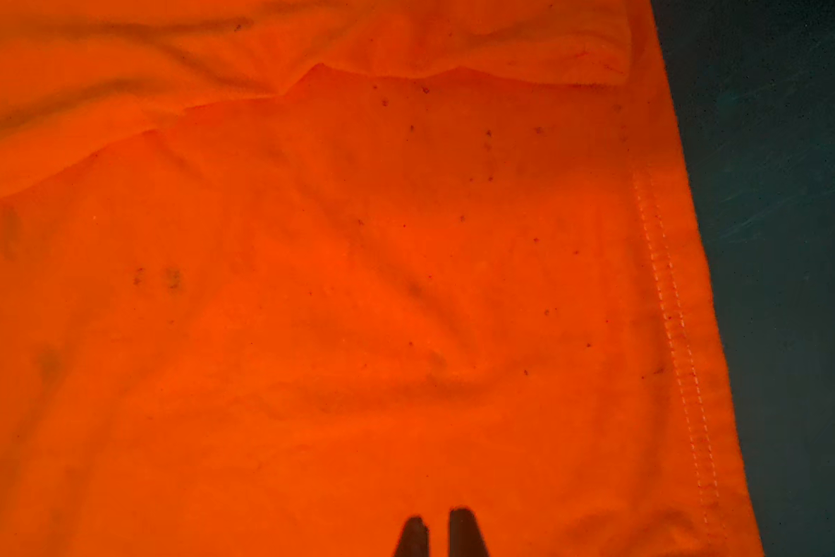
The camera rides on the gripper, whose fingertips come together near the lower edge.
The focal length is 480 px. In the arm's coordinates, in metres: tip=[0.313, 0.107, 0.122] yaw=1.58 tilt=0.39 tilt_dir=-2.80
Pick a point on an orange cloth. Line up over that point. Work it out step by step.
Orange cloth: pixel (240, 162)
Where the gripper would land: (454, 379)
Gap right in the image ~ -0.091 m
Gap up in the image ~ 0.085 m
Image right, in the arm's axes = (cos(yaw), sin(yaw)) = (cos(1.58), sin(1.58)) = (-0.009, 1.000)
Image up, in the arm's axes = (-sin(yaw), cos(yaw)) = (-1.000, -0.009)
Move = gap right * image right + gap up * image up = -0.091 * (-0.009, 1.000) + 0.085 * (-1.000, -0.009) = (-0.084, -0.092) m
Goal = tip + move = (0.313, 0.107) + (-0.084, -0.092) = (0.229, 0.015) m
Length of the move = sqrt((-0.084)**2 + (-0.092)**2) = 0.125 m
Already lined up (within 0.02 m)? 0.125 >= 0.02, so no
